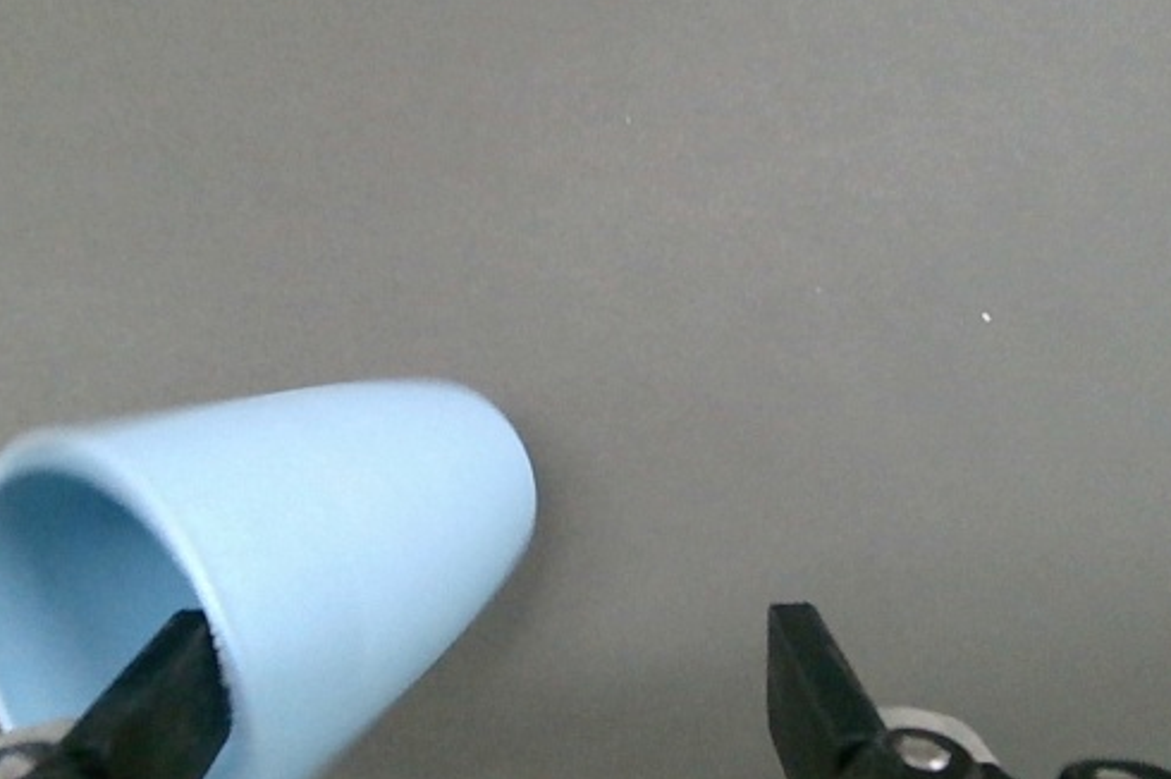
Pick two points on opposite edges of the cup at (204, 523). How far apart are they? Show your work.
Physical size ≈ 7.7 cm
Opposite edges: (104, 423), (386, 705)
Size in pixels = √((386 - 104)² + (705 - 423)²) = 399 px
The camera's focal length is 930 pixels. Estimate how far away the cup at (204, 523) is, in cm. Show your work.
Distance = focal length · physical size / size in pixels = 930 · 7.7 / 399 = 17.9 cm
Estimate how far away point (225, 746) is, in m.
0.15
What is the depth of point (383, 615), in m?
0.18
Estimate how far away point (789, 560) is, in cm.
28.1
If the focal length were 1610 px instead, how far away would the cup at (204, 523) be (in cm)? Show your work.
Distance = focal length · physical size / size in pixels = 1610 · 7.7 / 399 = 31.1 cm
